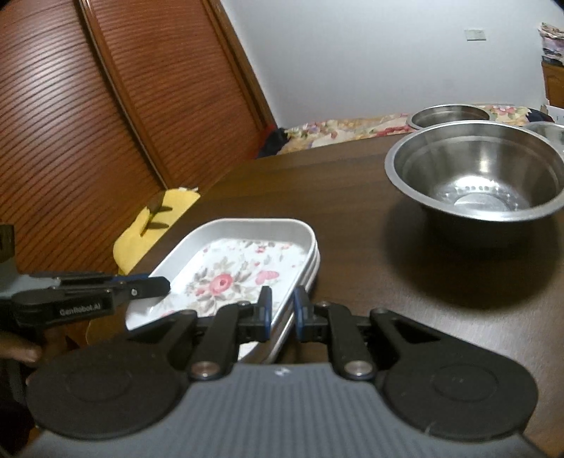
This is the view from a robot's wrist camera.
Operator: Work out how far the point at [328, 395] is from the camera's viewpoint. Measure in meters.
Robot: 0.048 m
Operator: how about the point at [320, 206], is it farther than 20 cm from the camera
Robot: yes
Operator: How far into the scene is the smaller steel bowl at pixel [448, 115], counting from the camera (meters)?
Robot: 0.305 m
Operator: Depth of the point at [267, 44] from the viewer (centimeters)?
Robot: 188.5 cm
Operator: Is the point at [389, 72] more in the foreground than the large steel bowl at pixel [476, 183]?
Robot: no
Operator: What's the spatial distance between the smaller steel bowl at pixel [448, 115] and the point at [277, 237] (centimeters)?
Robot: 31.8 cm
